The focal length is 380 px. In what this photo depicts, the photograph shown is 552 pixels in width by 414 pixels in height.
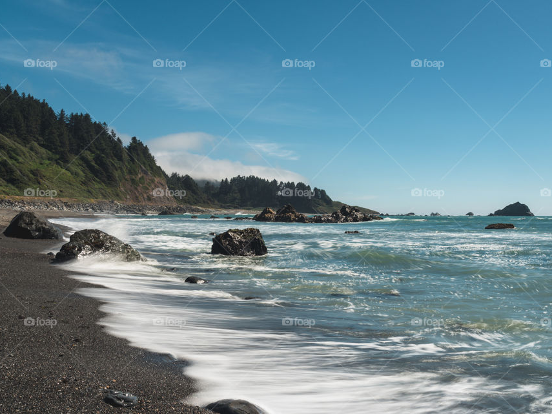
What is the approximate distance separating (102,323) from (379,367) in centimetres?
441

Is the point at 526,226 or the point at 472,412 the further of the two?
the point at 526,226

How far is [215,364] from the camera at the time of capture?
5.04m

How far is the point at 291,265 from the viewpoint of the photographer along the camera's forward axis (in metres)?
17.1

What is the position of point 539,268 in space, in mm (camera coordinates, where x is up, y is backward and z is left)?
(-2602, -15673, -11138)

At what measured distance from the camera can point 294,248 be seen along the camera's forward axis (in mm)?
24396

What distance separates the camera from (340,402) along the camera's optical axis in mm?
4301

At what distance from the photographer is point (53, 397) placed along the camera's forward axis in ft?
10.7

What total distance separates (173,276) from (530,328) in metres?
10.3

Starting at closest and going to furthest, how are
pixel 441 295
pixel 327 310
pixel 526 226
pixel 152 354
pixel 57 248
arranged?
pixel 152 354 → pixel 327 310 → pixel 441 295 → pixel 57 248 → pixel 526 226

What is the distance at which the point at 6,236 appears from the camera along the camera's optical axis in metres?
18.2

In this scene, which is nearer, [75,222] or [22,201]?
[75,222]

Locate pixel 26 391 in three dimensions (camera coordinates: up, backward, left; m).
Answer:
(-1.60, -3.35, 2.17)

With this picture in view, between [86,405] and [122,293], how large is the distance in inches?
249

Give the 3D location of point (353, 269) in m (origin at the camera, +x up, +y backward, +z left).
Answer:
(-2.73, -16.32, -3.37)

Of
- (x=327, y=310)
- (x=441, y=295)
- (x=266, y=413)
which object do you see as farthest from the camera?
(x=441, y=295)

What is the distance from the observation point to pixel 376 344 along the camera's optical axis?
6.37 m

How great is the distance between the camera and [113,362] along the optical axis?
4462mm

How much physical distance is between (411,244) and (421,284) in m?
14.8

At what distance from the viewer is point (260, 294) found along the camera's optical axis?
34.4 feet

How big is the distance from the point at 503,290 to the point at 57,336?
39.1 feet

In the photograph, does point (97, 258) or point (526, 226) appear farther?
point (526, 226)

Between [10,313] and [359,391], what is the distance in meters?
5.25
